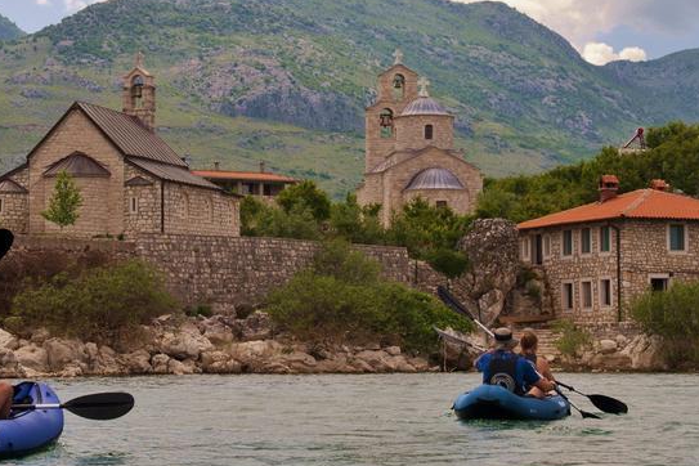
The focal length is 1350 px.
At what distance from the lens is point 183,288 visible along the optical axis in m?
50.7

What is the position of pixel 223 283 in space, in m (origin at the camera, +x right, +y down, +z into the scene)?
(-4.86, 1.96, 51.95)

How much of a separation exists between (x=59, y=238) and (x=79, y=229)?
9015 mm

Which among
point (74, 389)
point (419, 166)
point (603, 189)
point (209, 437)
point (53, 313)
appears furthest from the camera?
point (419, 166)

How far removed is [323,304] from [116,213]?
1533 centimetres

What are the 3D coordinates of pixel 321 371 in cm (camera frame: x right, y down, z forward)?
(-92, 450, 4390)

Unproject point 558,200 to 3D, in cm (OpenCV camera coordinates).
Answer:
(1051, -165, 6796)

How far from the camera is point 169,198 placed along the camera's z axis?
191ft

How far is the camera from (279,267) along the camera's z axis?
53.5 m

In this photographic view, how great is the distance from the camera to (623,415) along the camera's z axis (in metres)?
23.3

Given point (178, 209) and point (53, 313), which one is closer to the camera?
point (53, 313)

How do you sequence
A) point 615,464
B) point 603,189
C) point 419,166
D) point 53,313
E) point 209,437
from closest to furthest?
point 615,464 → point 209,437 → point 53,313 → point 603,189 → point 419,166

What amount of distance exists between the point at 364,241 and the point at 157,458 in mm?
45112

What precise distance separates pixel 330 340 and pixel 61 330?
9252 millimetres

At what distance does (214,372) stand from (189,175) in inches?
866

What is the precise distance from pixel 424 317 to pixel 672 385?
1549 centimetres

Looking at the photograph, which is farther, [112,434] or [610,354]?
[610,354]

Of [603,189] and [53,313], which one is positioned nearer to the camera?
[53,313]

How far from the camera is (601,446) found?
58.6ft

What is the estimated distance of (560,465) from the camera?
50.9 ft

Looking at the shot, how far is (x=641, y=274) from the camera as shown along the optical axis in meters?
52.0

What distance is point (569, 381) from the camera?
36836 millimetres

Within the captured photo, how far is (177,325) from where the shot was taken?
47.4m
